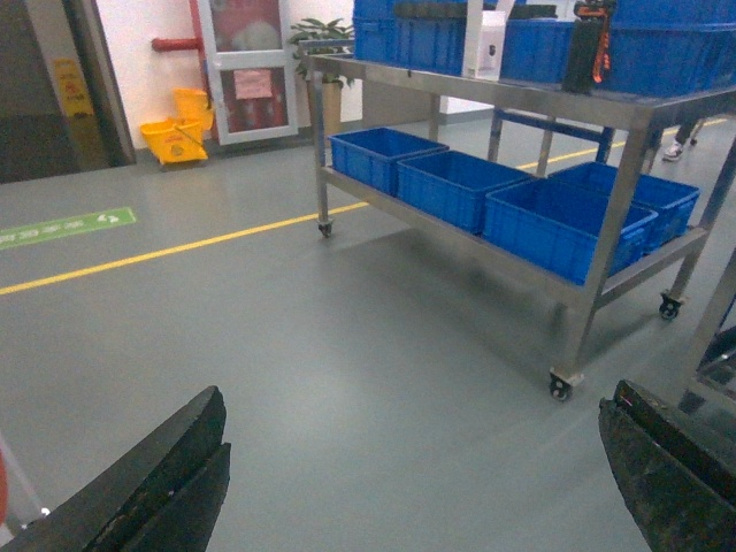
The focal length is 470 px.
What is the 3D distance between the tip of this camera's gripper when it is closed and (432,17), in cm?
179.0

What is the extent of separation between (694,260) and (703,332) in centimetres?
75.5

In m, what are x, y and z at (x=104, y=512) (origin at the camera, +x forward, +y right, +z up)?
(0.066, -0.039, -0.032)

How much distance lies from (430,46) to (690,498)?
1832 mm

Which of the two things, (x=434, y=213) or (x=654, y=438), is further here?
(x=434, y=213)

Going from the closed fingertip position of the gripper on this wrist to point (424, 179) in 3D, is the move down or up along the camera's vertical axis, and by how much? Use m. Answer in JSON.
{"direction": "up", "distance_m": 0.429}

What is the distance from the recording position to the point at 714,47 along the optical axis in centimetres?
119.6

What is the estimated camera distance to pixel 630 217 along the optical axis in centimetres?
149.4

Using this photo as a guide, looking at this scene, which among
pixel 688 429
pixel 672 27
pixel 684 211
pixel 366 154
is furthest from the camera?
pixel 366 154

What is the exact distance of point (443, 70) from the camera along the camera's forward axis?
1.651 metres

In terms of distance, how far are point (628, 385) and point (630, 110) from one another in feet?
3.841

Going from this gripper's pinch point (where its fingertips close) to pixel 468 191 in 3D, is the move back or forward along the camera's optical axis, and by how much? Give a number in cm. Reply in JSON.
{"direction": "forward", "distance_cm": 149.2}

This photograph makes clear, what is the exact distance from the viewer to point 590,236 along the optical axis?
4.177 feet

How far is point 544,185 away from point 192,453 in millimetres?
1803

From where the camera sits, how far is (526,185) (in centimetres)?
167.8

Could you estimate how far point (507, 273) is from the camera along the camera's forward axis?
4.935 feet

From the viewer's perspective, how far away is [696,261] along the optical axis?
1.748m

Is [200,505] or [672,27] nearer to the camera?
[200,505]

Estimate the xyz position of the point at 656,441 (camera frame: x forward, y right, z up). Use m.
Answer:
(0.087, 0.052, -0.029)

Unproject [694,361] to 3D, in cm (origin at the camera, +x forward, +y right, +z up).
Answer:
(117.3, 79.9, -18.9)

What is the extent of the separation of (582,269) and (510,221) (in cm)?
27.9

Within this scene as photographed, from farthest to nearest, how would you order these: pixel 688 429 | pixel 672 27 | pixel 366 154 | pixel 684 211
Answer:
pixel 366 154, pixel 684 211, pixel 672 27, pixel 688 429

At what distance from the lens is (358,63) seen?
1.852 metres

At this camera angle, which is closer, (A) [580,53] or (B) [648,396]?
(B) [648,396]

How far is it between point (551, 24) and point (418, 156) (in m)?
0.752

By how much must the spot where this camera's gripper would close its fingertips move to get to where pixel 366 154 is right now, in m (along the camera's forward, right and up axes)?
(1.907, -0.064, 0.597)

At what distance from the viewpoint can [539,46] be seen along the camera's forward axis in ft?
4.512
